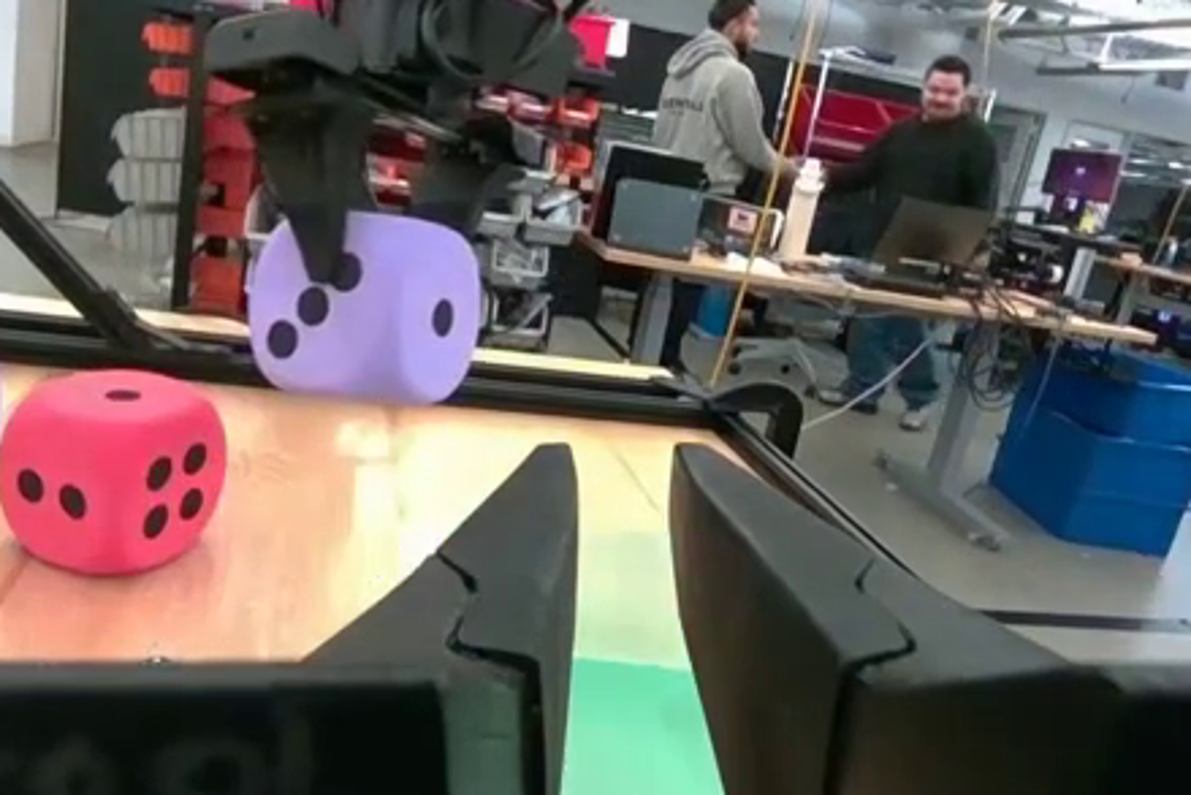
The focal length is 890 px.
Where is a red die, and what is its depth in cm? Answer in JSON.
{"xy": [115, 438], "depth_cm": 41.9}
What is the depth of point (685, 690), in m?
0.435
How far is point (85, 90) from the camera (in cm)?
389.9
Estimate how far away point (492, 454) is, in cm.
67.9
